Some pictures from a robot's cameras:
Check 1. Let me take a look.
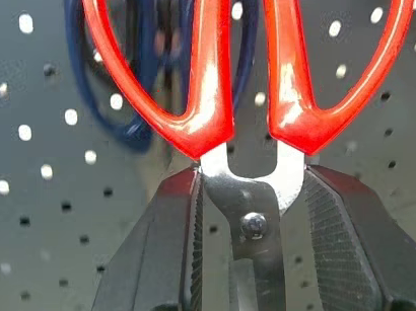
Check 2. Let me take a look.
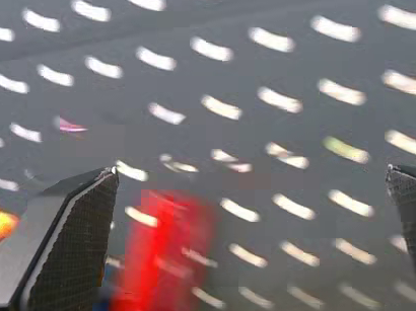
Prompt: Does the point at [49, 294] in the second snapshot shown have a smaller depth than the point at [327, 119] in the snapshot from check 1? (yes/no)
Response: Yes.

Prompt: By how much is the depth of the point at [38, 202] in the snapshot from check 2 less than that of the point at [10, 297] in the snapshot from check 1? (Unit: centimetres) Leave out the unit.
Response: 15

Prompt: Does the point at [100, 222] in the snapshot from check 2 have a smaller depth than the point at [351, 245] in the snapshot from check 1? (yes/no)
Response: No.

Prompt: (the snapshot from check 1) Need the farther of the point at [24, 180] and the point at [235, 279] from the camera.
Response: point at [24, 180]

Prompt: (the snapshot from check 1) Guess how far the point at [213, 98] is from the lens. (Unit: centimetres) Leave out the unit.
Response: 9

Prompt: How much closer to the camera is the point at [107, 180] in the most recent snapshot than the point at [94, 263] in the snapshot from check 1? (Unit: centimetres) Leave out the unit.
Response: 13

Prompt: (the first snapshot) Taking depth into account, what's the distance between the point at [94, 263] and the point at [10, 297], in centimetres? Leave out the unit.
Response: 5

